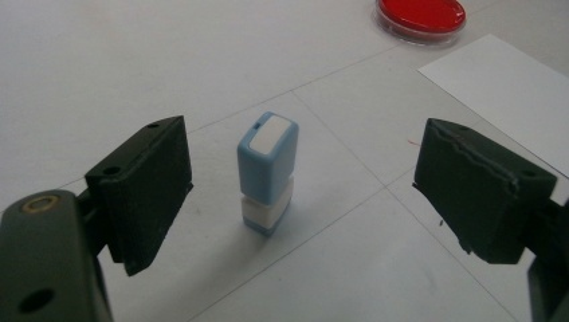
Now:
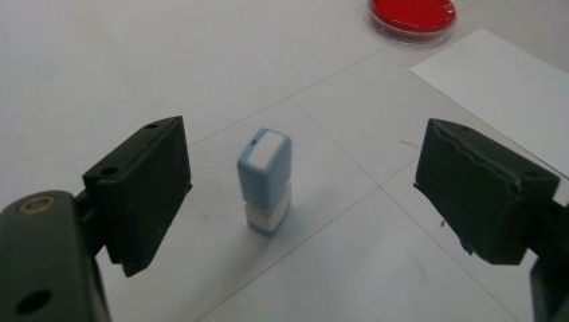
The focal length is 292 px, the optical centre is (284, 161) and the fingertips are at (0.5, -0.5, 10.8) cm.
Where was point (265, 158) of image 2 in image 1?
[269, 144]
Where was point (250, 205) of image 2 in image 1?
[248, 198]
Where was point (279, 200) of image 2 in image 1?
[280, 195]
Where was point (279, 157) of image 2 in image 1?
[285, 144]
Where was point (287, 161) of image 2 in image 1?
[293, 150]
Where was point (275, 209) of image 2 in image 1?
[275, 205]
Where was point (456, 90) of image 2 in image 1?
[465, 93]
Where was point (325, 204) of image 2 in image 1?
[328, 204]
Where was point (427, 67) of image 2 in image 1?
[435, 69]
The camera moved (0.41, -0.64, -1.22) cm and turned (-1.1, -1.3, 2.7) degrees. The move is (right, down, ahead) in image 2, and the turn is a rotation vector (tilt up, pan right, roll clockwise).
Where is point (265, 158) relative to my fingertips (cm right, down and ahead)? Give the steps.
In image 1: (269, 144)
Lens distortion: small
With the camera's turn undone = (269, 144) rotated by (1.1, 1.3, -2.7) degrees = (275, 139)
Parallax in y = 139 − 158 = -19 px
Pixels from centre = 139 − 161 = -22 px
Depth = (focal length × move down − pixels from centre × move ahead) ÷ parallax = (292 × (-0.64) − (-22) × (-1.22)) ÷ (-19) = (-186.88 − 26.84) ÷ (-19) = -213.72 ÷ (-19) = 11.2 cm
Right of the camera = (x − centre x) × depth ÷ focal length = (265 − 284) × 11.2 ÷ 292 = -0.7 cm
Down from the camera = (y − centre y) × depth ÷ focal length = (158 − 161) × 11.2 ÷ 292 = -0.1 cm
From the fingertips = (right, down, depth) − fingertips = (-0.7, -0.1, 11.2) − (0.5, -0.5, 10.8) = (-1.2, 0.4, 0.4) cm
If I closed now, would that point be between the fingertips? yes
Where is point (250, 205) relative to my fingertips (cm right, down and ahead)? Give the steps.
In image 1: (248, 198)
Lens distortion: small
With the camera's turn undone = (248, 198) rotated by (1.1, 1.3, -2.7) degrees = (256, 194)
Parallax in y = 194 − 205 = -11 px
Pixels from centre = 194 − 161 = 33 px
Depth = (focal length × move down − pixels from centre × move ahead) ÷ parallax = (292 × (-0.64) − 33 × (-1.22)) ÷ (-11) = (-186.88 − (-40.26)) ÷ (-11) = -146.62 ÷ (-11) = 13.3 cm
Right of the camera = (x − centre x) × depth ÷ focal length = (250 − 284) × 13.3 ÷ 292 = -1.5 cm
Down from the camera = (y − centre y) × depth ÷ focal length = (205 − 161) × 13.3 ÷ 292 = 2.0 cm
From the fingertips = (right, down, depth) − fingertips = (-1.5, 2.0, 13.3) − (0.5, -0.5, 10.8) = (-2.0, 2.5, 2.5) cm
If I closed now, would that point be between the fingertips? no
